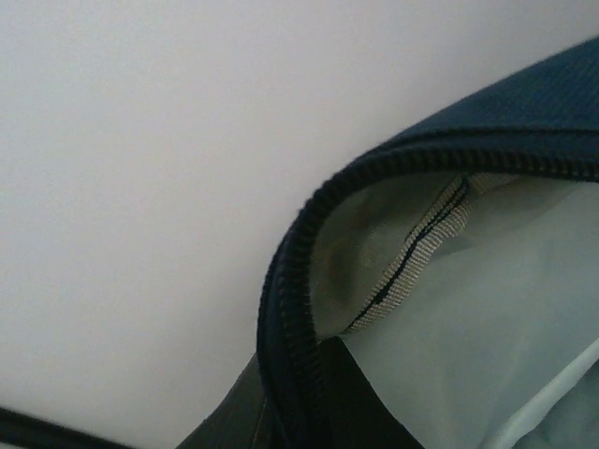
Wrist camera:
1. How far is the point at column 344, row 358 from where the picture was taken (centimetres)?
7.4 centimetres
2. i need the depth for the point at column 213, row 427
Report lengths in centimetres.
5.2 centimetres
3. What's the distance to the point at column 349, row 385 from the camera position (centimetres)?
6.4 centimetres
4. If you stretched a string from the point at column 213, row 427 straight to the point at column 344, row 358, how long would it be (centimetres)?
3.1 centimetres
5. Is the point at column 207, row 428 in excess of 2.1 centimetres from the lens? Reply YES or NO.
YES
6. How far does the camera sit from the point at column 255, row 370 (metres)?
0.071 metres
